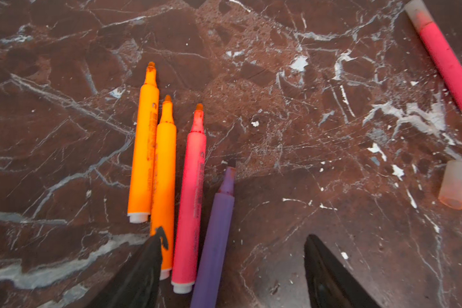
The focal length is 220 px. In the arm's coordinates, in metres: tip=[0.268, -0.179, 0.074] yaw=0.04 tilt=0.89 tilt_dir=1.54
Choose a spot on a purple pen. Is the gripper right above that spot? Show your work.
Purple pen: at (216, 240)
Where the gripper would land: (224, 242)
Offset right in the image ≈ -0.005 m
Offset up in the image ≈ 0.001 m
Image right, in the arm's axes = (cos(yaw), sin(yaw)) = (cos(0.04), sin(0.04)) = (0.999, 0.040)
Image up, in the arm's axes = (-sin(yaw), cos(yaw)) = (-0.040, 0.999)
Move = offset right × image right + offset up × image up = -0.005 × (0.999, 0.040) + 0.001 × (-0.040, 0.999) = (-0.005, 0.001) m
Target = tip + move = (0.268, -0.179) + (-0.005, 0.001) = (0.263, -0.178) m
Length of the move = √((-0.005)² + 0.001²) = 0.005 m
Lined up (within 0.02 m)? 0.005 < 0.02, so yes
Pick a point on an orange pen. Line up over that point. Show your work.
Orange pen: at (141, 185)
Where the gripper would land: (224, 242)
Offset right in the image ≈ -0.058 m
Offset up in the image ≈ 0.033 m
Image right, in the arm's axes = (cos(yaw), sin(yaw)) = (cos(0.04), sin(0.04)) = (0.999, 0.040)
Image up, in the arm's axes = (-sin(yaw), cos(yaw)) = (-0.040, 0.999)
Move = offset right × image right + offset up × image up = -0.058 × (0.999, 0.040) + 0.033 × (-0.040, 0.999) = (-0.059, 0.031) m
Target = tip + move = (0.268, -0.179) + (-0.059, 0.031) = (0.209, -0.148) m
Length of the move = √((-0.059)² + 0.031²) = 0.067 m
Lined up already (within 0.02 m)? 0.067 ≥ 0.02, so no
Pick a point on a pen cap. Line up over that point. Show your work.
Pen cap: at (419, 15)
Where the gripper would land: (224, 242)
Offset right in the image ≈ 0.216 m
Offset up in the image ≈ 0.210 m
Image right, in the arm's axes = (cos(yaw), sin(yaw)) = (cos(0.04), sin(0.04)) = (0.999, 0.040)
Image up, in the arm's axes = (-sin(yaw), cos(yaw)) = (-0.040, 0.999)
Move = offset right × image right + offset up × image up = 0.216 × (0.999, 0.040) + 0.210 × (-0.040, 0.999) = (0.207, 0.218) m
Target = tip + move = (0.268, -0.179) + (0.207, 0.218) = (0.475, 0.039) m
Length of the move = √(0.207² + 0.218²) = 0.301 m
Lined up already (within 0.02 m)? 0.301 ≥ 0.02, so no
